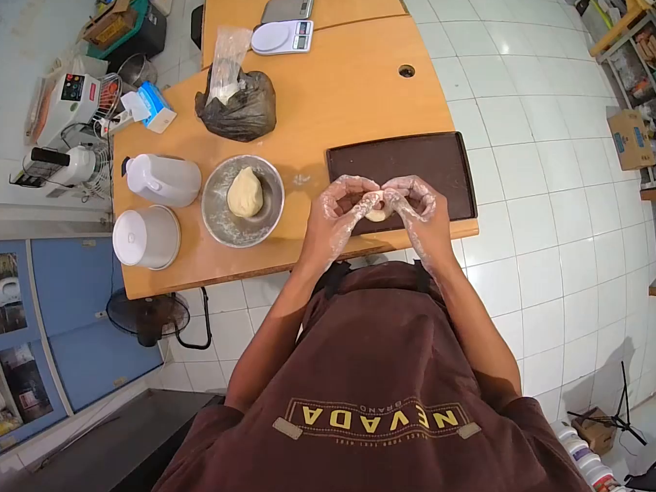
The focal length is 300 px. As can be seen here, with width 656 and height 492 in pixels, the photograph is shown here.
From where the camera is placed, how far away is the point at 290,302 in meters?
0.40

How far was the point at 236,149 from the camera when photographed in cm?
83.6

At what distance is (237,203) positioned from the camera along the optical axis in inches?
30.19

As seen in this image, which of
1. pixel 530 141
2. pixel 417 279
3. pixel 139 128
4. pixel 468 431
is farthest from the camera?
pixel 530 141

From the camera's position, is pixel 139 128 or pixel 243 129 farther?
pixel 139 128

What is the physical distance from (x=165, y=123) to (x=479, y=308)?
1019mm

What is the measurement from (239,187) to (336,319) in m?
0.54

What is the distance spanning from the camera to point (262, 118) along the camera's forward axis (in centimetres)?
75.6

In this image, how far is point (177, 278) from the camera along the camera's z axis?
0.89 m

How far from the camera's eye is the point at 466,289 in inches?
14.60

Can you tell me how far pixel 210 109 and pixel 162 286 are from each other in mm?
594

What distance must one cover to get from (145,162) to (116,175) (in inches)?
15.69

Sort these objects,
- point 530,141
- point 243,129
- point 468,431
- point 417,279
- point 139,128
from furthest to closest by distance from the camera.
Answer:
point 530,141 → point 139,128 → point 243,129 → point 417,279 → point 468,431

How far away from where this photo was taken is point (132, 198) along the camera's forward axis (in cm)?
87.9

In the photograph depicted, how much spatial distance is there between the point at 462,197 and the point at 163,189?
30.13 inches

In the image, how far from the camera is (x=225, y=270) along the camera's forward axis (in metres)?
0.86

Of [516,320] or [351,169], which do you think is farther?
[516,320]

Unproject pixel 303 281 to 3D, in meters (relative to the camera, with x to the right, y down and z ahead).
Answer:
(-0.033, 0.047, 0.398)

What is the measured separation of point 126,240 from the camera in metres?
0.76

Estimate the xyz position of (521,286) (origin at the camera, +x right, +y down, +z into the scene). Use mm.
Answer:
(1024, 205, 1332)

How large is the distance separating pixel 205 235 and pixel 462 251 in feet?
3.93

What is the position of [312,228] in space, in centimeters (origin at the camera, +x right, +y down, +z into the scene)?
(-2.1, -2.4, 39.9)
